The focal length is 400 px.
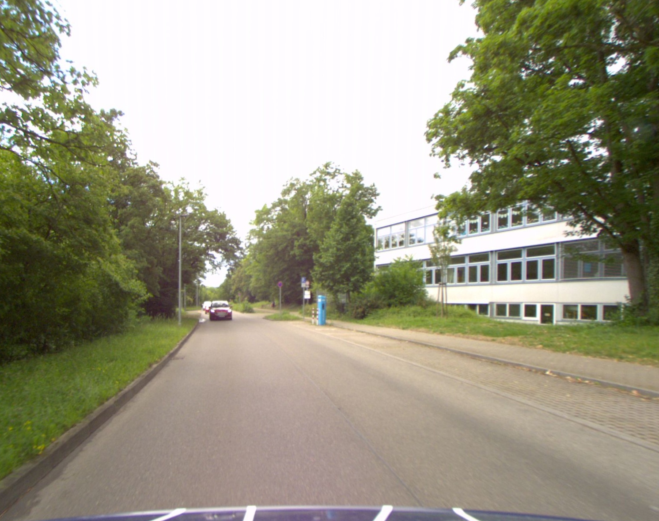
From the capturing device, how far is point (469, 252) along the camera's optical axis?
3486cm

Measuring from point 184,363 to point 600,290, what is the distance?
83.8 ft

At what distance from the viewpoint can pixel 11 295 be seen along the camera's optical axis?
25.9 ft

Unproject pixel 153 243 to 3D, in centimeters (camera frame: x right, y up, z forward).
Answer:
(-1101, 114, 2371)

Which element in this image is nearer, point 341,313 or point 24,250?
point 24,250

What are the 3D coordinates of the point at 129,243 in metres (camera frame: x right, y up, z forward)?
(-11.24, 1.05, 21.02)

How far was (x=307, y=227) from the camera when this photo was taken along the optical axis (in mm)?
57697

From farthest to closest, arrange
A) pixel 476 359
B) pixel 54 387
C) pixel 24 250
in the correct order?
pixel 476 359, pixel 24 250, pixel 54 387

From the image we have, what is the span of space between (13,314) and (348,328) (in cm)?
1618

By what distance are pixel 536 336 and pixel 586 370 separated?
572 cm

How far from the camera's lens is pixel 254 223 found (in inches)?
2180

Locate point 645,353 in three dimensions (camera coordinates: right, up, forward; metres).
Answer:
(6.90, -2.17, 10.42)

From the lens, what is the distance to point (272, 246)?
55.1 meters

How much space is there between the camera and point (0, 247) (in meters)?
5.87

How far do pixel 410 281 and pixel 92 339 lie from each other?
20.3m

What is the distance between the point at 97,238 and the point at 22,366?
3681 millimetres

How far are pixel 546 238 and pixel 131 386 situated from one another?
2938cm

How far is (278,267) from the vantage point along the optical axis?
5556cm

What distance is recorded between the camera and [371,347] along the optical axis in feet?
44.3

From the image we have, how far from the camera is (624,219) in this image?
14676 mm

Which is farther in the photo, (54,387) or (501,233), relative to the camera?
(501,233)

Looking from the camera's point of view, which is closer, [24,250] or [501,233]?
[24,250]

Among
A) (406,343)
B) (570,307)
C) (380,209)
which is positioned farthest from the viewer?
(380,209)
